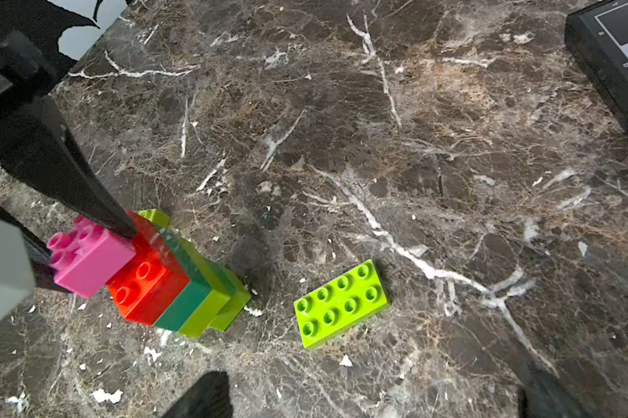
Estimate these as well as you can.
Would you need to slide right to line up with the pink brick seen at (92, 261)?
No.
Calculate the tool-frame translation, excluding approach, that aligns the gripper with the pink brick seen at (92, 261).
0.146 m left; 0.040 m down.
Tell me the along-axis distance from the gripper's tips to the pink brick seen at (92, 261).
0.092 m.
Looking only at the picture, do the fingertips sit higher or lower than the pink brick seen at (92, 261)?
Lower.
